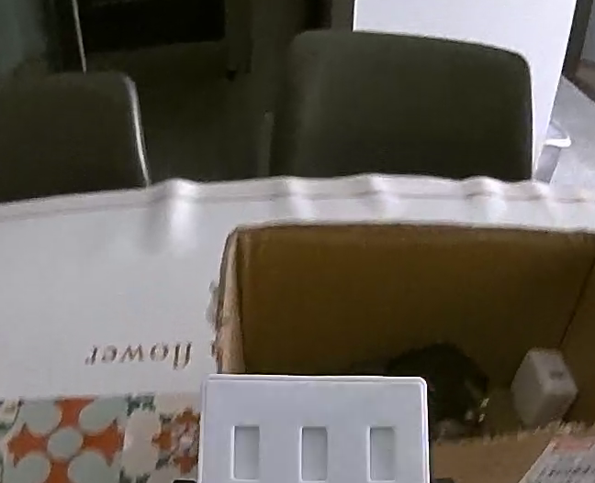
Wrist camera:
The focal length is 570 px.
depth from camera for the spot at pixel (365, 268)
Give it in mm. 330
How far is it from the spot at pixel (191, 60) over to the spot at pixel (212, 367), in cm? 300.1
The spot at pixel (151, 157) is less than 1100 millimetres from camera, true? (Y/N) N.
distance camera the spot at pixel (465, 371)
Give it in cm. 34.3
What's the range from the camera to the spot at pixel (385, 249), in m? 0.324
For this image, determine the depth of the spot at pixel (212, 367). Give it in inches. 16.9
